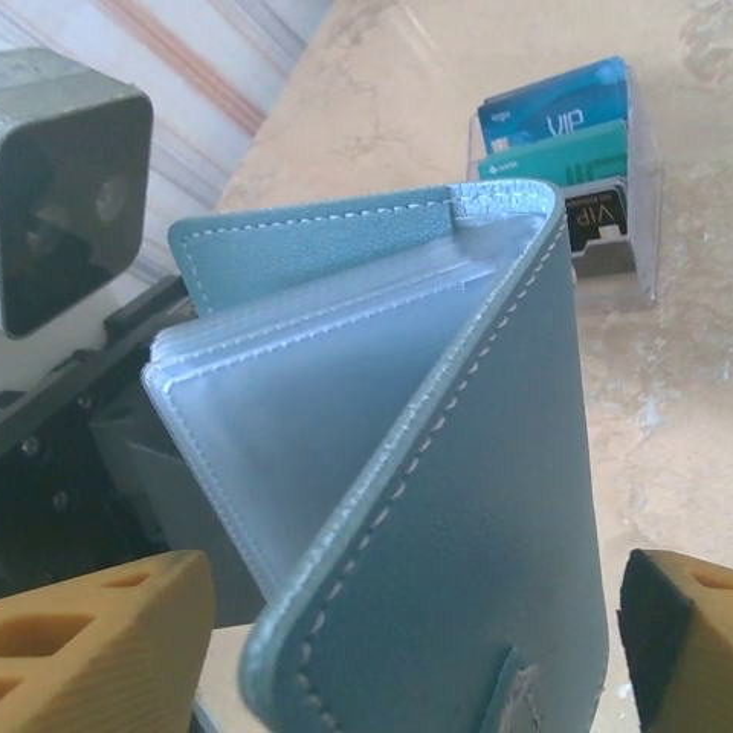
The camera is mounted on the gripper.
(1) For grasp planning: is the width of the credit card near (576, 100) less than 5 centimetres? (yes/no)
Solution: Yes.
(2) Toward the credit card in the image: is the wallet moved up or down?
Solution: Up.
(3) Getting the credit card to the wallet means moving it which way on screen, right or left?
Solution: Left.
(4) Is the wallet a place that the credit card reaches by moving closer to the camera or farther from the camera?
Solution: Closer.
